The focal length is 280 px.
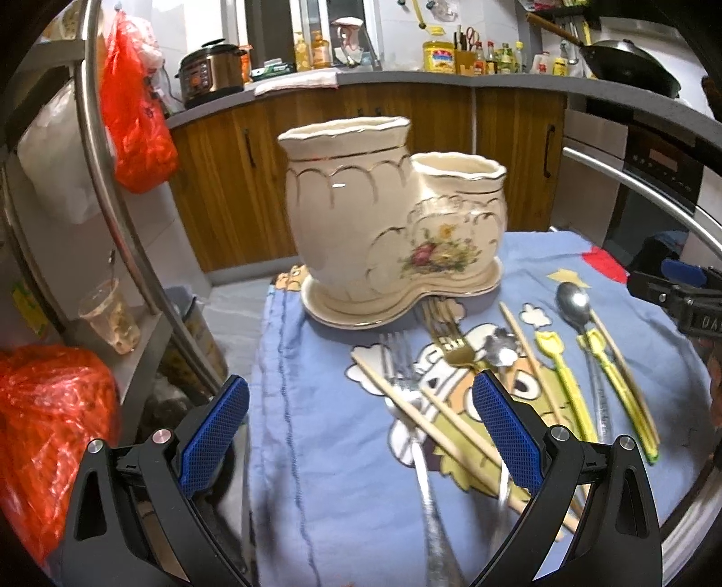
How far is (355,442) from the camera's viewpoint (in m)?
0.153

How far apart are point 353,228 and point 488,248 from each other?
4.22 inches

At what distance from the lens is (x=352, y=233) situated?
6.16 inches

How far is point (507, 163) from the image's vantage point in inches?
28.63

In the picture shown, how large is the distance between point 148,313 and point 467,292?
0.428 m

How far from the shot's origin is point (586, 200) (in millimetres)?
451

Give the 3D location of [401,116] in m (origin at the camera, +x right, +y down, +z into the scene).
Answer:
(0.140, -0.638, 0.819)

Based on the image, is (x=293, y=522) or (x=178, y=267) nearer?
(x=293, y=522)

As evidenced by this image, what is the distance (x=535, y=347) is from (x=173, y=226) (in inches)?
45.46

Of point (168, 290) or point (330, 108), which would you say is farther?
point (330, 108)

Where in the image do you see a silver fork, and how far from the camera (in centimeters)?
(399,361), 19.7 centimeters

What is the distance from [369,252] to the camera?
0.542 feet

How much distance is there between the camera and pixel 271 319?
234 mm

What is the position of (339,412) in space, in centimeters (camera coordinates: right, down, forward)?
(-1.5, 7.3, 17.0)

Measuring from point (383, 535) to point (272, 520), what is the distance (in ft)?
0.200

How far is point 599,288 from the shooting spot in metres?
0.231

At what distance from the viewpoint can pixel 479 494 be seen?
0.117m

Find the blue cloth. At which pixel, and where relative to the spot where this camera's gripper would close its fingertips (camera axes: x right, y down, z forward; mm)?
[316, 451], offset (-27, 57, 17)

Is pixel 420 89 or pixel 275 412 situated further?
pixel 420 89
